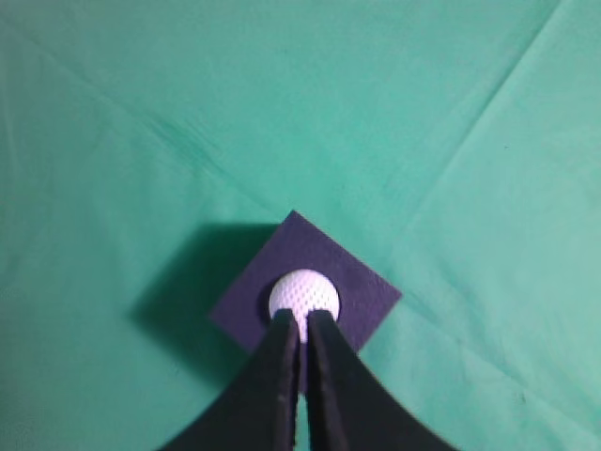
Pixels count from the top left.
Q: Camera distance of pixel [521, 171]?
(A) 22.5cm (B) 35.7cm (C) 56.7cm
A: B
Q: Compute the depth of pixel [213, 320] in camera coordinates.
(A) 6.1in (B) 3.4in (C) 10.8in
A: C
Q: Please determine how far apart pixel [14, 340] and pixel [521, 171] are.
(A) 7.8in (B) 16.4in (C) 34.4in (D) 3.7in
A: B
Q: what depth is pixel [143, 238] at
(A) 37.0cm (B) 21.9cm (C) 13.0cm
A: A
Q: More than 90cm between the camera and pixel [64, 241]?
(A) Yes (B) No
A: B
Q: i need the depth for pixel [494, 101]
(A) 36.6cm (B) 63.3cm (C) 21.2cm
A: A
